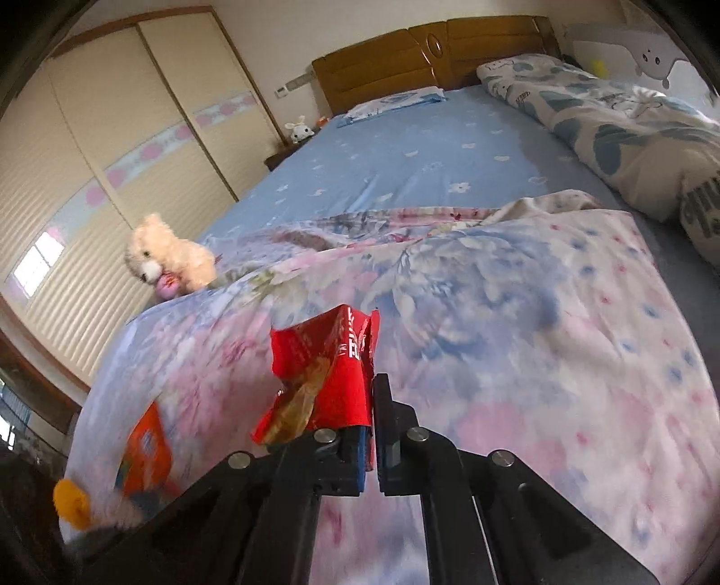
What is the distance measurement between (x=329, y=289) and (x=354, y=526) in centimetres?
17.9

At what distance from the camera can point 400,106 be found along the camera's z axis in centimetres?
123.4

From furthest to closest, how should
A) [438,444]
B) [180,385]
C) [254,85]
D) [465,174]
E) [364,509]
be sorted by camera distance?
1. [254,85]
2. [465,174]
3. [180,385]
4. [364,509]
5. [438,444]

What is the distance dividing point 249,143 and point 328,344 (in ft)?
7.417

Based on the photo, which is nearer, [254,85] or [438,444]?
[438,444]

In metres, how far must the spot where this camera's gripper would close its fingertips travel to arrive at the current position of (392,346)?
0.044

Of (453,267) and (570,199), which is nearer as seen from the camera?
(453,267)

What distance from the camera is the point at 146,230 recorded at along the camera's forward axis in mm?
351

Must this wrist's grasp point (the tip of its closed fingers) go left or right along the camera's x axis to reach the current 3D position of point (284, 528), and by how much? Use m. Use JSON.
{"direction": "left", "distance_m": 0.019}

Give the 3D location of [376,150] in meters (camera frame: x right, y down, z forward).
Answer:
(0.032, -0.500, 0.772)

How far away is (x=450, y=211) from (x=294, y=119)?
2214 mm

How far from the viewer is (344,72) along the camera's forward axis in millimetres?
1448

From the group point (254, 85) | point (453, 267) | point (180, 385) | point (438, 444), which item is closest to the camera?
point (438, 444)

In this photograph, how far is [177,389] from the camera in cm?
22.3

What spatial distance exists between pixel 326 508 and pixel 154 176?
1757 mm

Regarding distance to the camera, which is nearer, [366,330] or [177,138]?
[366,330]

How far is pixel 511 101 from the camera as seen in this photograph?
72.7 cm

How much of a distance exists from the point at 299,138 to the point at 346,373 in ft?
6.989

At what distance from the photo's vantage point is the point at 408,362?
0.514 ft

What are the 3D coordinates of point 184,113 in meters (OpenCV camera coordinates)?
(-1.180, -1.268, 1.167)

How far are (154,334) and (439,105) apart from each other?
1.466 metres

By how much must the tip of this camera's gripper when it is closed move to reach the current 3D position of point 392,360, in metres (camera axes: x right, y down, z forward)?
(0.014, -0.006, 0.032)

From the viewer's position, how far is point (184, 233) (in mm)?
1337

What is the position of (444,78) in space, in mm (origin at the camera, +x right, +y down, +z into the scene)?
(523, -1530, 1317)

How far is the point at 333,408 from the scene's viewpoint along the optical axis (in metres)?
0.093

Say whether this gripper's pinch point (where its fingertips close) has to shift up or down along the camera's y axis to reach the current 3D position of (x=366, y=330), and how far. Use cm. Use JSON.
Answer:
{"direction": "up", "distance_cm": 2.7}

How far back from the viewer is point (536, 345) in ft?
0.427
